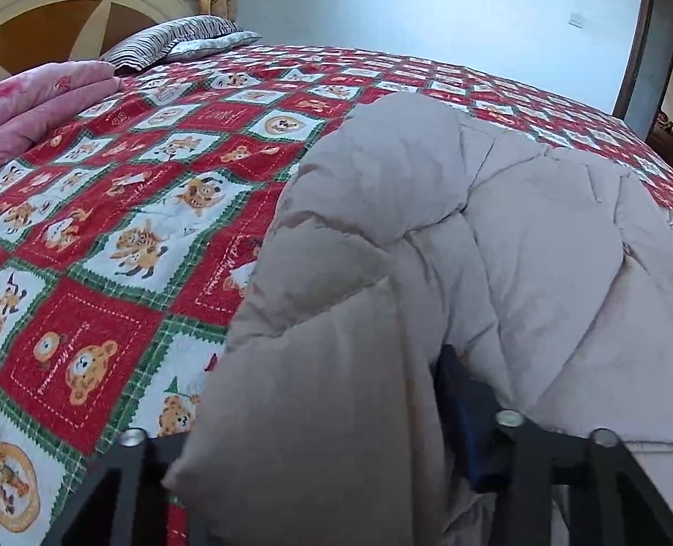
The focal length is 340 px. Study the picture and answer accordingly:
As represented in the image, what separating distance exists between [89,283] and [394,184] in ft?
0.66

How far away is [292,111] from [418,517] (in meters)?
0.47

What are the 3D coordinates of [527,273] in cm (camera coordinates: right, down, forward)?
(7.9, 0.0, 12.5)

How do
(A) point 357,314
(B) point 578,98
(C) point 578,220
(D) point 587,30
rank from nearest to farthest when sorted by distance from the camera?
(A) point 357,314, (C) point 578,220, (D) point 587,30, (B) point 578,98

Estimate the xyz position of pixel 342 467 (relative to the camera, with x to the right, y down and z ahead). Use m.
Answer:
(0.001, 0.043, 0.065)

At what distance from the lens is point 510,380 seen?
0.11 m

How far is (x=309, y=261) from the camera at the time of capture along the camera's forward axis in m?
0.11

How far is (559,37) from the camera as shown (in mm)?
1336

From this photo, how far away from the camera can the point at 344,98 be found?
19.38 inches

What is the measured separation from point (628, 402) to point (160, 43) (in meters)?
1.32

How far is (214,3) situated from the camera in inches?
48.03

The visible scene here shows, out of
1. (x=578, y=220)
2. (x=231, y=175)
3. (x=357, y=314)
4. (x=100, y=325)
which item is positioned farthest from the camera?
(x=231, y=175)

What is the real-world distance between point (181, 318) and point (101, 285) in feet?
0.23

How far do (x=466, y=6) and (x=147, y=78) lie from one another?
1.81m

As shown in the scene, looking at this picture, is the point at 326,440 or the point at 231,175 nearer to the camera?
the point at 326,440

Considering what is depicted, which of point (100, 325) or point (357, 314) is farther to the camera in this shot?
point (100, 325)

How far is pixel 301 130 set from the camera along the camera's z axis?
1.248 ft

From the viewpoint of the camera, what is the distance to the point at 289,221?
0.12 meters

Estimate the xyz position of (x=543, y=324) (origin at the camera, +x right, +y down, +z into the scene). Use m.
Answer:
(0.079, 0.020, 0.112)

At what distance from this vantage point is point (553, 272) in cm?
12.2

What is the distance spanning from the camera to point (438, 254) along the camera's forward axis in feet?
0.44

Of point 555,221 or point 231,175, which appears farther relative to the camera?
point 231,175

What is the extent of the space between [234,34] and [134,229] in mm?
1288
